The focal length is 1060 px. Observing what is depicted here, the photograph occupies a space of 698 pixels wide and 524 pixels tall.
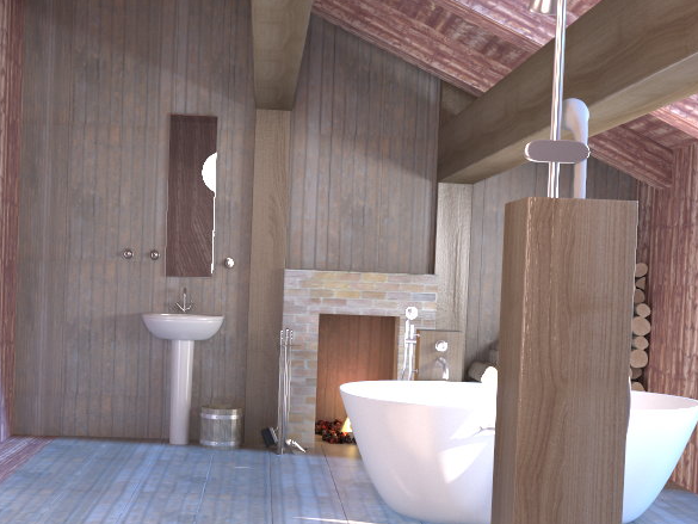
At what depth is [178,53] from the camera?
7.83 meters

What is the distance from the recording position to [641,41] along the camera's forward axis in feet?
12.2

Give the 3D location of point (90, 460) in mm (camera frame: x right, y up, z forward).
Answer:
(-1692, -1294, 6799)

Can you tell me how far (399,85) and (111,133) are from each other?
7.08ft

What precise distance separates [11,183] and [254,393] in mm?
2313

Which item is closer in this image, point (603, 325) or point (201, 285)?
point (603, 325)

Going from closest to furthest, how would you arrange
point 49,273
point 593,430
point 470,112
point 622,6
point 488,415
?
point 593,430 < point 622,6 < point 488,415 < point 470,112 < point 49,273

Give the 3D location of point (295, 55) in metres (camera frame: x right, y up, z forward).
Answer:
(-0.29, 1.12, 5.81)

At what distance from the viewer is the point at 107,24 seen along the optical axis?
7.79 meters

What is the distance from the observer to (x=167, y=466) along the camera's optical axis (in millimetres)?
6719

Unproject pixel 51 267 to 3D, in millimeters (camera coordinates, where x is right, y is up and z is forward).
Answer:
(-2197, -43, 7741)

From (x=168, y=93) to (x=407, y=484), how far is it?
12.4ft

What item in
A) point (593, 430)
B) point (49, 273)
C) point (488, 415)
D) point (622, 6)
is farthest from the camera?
point (49, 273)

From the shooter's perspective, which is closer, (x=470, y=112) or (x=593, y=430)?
(x=593, y=430)

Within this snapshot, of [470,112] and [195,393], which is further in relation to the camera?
[195,393]

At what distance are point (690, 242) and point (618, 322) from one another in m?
4.77

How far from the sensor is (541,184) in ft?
26.4

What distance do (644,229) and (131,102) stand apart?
3.87 metres

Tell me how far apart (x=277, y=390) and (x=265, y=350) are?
0.31 metres

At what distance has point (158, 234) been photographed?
781 centimetres

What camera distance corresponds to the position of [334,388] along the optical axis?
9.08 m

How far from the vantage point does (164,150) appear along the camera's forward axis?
7.82m

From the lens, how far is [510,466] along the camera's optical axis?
253 centimetres
